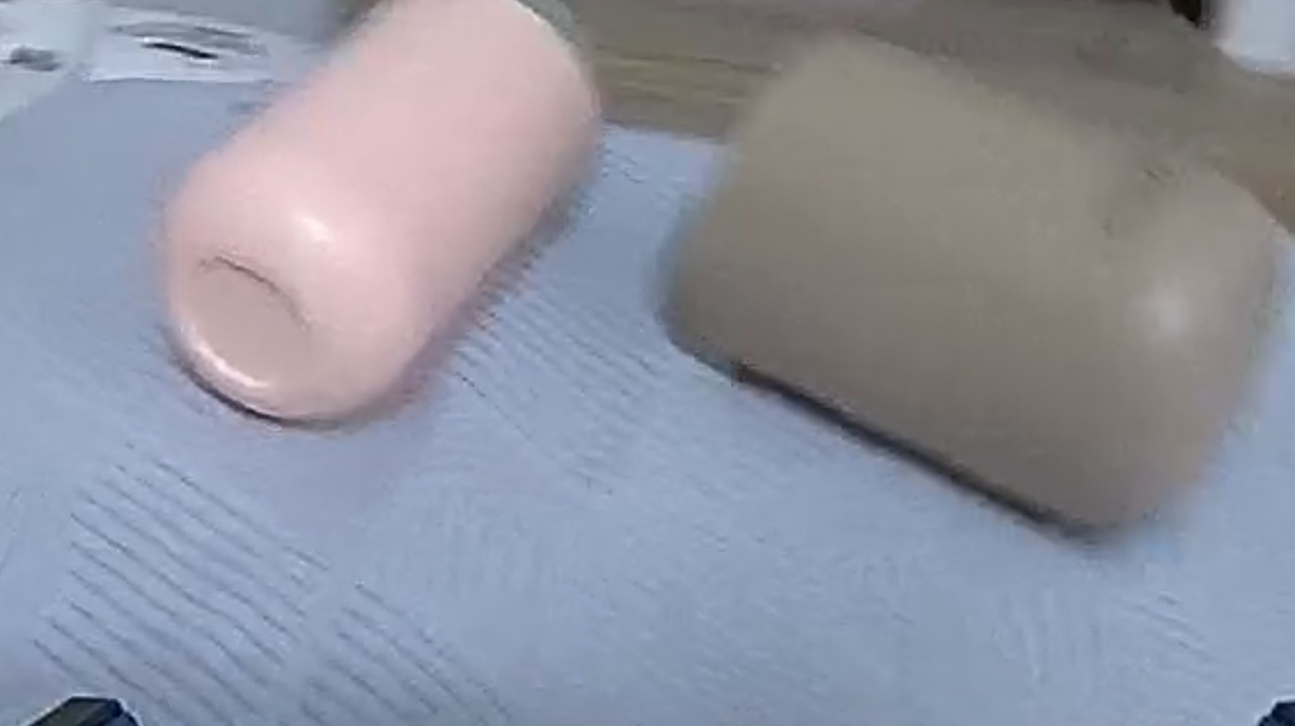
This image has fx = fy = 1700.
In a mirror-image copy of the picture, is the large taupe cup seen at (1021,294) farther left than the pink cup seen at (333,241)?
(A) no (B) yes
(B)
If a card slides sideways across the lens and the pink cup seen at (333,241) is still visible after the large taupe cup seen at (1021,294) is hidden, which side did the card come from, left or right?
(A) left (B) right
(B)
